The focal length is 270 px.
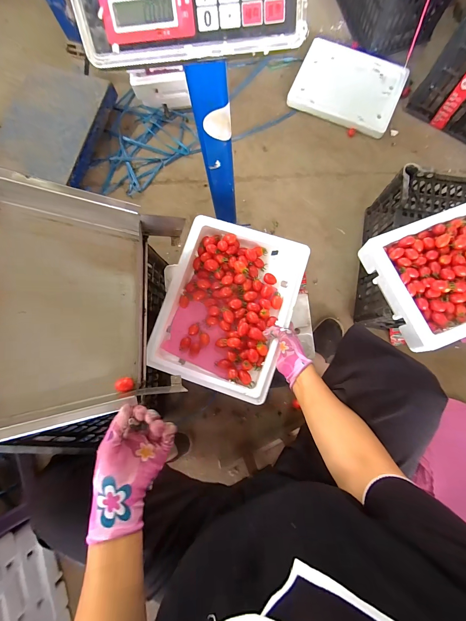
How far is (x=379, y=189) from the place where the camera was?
2.812ft

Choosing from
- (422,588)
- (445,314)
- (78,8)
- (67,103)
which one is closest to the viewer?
(422,588)

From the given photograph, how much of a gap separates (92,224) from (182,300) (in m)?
0.225

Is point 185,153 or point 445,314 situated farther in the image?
point 185,153

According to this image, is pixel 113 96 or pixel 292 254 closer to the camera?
pixel 292 254

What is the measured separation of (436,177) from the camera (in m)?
0.679

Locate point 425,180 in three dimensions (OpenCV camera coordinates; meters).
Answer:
(0.496, -0.334, 0.686)

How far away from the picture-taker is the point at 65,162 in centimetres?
83.9

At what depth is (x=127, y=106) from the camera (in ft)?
3.100

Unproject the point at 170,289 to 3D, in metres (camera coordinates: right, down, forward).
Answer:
(-0.134, -0.045, 0.574)

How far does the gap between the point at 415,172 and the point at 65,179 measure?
996mm

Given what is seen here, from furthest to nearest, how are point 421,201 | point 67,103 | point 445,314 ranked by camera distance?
point 67,103 → point 421,201 → point 445,314

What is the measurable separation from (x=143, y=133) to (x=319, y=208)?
66.8cm

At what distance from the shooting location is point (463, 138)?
33.54 inches

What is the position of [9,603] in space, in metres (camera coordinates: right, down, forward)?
(-0.517, 0.679, 0.617)

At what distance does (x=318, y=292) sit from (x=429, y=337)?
353 millimetres

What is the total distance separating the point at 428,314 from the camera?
569 mm

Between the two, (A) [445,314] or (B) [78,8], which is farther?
(A) [445,314]

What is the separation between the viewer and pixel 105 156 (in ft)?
3.061

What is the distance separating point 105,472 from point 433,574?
32.5 cm

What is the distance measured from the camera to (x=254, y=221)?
2.882 feet

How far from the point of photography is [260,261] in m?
0.602

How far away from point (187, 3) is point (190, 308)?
1.542ft
